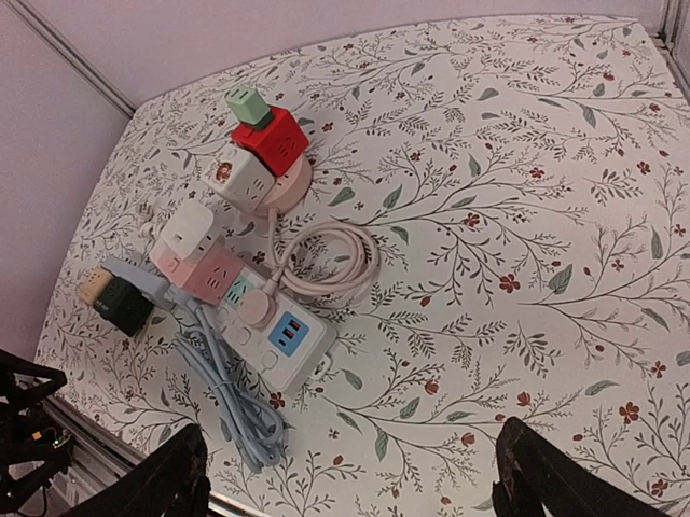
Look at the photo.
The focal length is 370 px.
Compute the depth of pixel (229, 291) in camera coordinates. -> Around 0.39 metres.
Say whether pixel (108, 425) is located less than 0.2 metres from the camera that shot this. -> No.
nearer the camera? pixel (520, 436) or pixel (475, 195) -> Pixel (520, 436).
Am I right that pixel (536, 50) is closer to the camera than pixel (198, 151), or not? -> Yes.
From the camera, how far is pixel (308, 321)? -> Around 0.34 metres.
